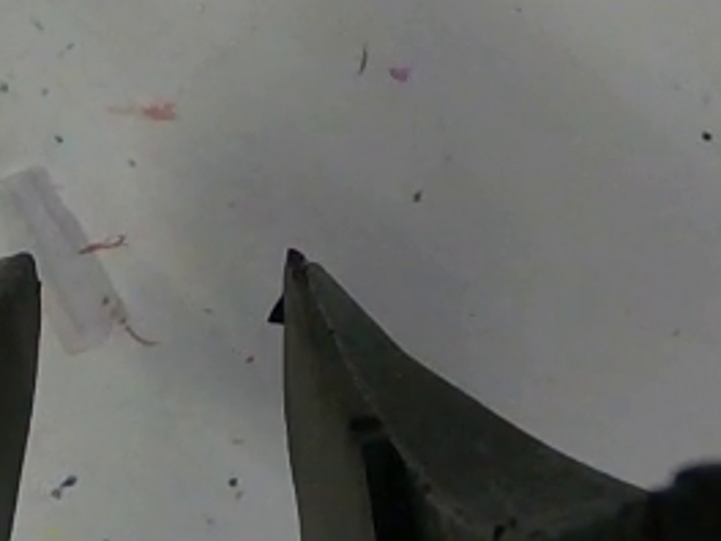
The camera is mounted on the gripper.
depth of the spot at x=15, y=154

18.2 centimetres.

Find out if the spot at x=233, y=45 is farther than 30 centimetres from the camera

No.

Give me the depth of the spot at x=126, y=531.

21.7 centimetres.

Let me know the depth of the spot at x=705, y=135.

19.7 centimetres.

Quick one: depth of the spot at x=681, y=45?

18.9 centimetres.

